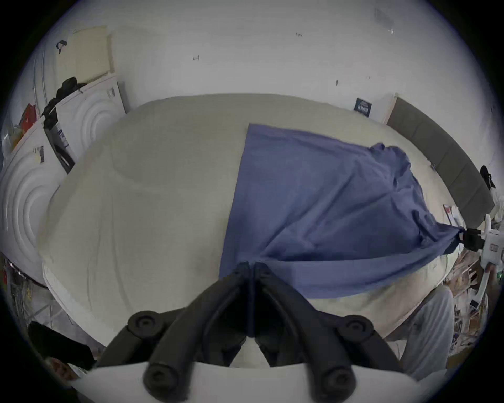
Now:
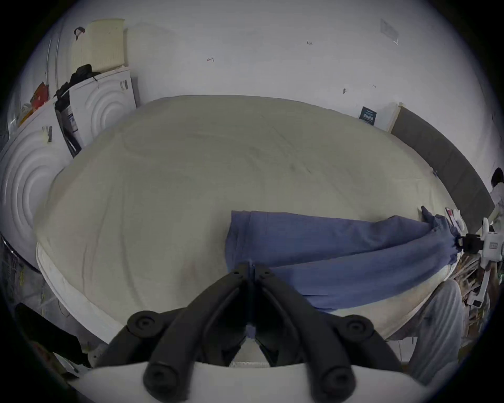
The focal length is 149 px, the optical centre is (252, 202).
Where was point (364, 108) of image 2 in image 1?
[358, 99]
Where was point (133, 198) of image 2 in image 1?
[123, 222]
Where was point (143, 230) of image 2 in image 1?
[133, 254]
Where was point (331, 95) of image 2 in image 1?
[324, 88]
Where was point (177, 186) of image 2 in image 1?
[159, 209]
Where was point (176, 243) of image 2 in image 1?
[161, 267]
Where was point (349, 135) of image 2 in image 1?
[341, 133]
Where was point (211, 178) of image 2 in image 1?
[190, 199]
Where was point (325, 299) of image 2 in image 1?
hidden
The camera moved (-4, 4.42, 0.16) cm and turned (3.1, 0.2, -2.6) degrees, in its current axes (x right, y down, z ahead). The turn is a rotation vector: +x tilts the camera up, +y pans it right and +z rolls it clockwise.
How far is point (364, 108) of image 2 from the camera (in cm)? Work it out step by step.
In image 1: (358, 99)
Lens distortion: too large to triangulate
Depth ≈ 83.0 cm
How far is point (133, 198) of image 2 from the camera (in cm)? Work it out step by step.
In image 1: (123, 222)
Lens distortion: too large to triangulate
Depth ≈ 20.1 cm
